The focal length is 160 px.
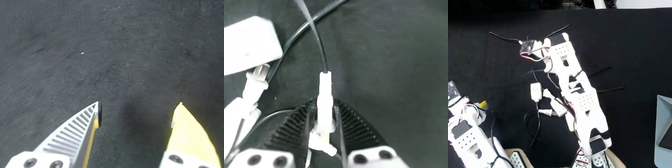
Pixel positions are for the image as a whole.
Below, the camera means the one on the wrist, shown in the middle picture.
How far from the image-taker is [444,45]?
0.140 m

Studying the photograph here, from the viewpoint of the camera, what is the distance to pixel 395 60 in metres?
0.145

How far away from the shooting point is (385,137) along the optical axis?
185 millimetres

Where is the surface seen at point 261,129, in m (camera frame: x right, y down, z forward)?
(-0.079, 0.052, 0.174)

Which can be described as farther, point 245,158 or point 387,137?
point 387,137

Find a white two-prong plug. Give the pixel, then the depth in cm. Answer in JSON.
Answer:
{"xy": [324, 91], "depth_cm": 12.0}

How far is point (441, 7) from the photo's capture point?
0.126m

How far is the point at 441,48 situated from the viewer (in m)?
0.141

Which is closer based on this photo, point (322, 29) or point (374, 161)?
point (374, 161)

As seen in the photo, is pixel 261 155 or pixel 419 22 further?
pixel 419 22

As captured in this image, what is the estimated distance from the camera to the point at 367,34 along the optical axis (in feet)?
0.439

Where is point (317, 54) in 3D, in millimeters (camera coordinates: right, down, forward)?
(-14, -24, 140)

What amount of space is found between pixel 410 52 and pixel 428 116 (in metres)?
0.078

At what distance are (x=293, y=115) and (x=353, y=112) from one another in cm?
4.1

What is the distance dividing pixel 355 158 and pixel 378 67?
0.092 meters

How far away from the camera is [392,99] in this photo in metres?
0.163

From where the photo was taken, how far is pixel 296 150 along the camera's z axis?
8.1 cm
